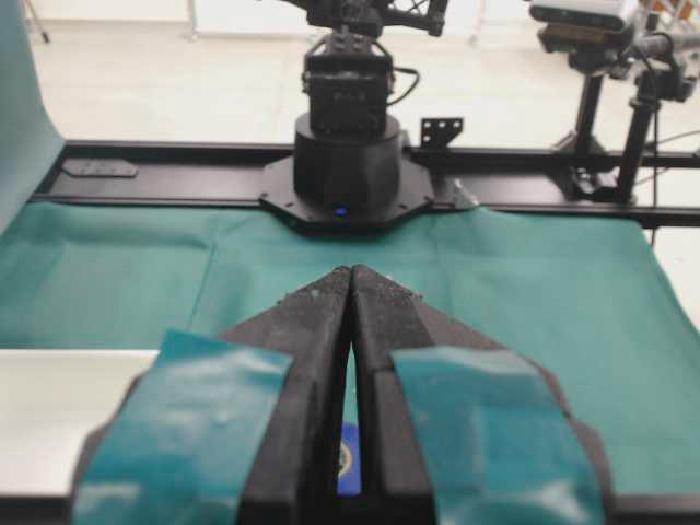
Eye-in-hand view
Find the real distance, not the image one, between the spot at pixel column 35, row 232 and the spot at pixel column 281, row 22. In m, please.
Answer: 3.49
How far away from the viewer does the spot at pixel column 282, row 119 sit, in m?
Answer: 3.02
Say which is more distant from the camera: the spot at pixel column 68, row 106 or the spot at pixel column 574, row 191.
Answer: spot at pixel column 68, row 106
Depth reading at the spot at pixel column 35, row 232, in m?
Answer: 0.76
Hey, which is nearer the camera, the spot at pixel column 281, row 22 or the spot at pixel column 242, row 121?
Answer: spot at pixel column 242, row 121
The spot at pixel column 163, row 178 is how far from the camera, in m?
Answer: 0.90
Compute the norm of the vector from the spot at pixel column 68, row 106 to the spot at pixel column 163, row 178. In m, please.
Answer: 2.50
